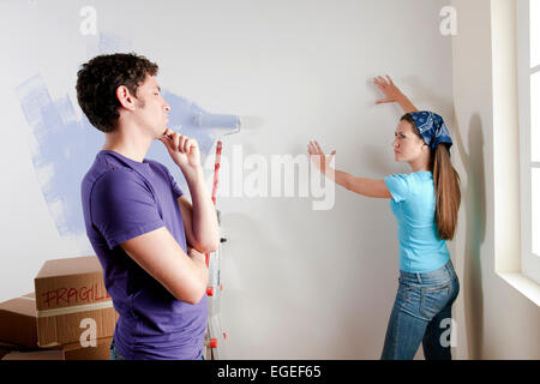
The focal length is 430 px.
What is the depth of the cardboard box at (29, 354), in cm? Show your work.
Edges: (4, 355), (64, 355)
True size ≈ 24.3 cm
Size in pixels = 64 - 4 = 60 px
Distance = focal length · true size / size in pixels = 430 · 24.3 / 60 = 174.2 cm
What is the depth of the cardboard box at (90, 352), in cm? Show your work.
Edges: (64, 350), (109, 349)
True size ≈ 17.2 cm
Size in pixels = √((109 - 64)² + (350 - 349)²) = 45 px
Distance = focal length · true size / size in pixels = 430 · 17.2 / 45 = 164.4 cm
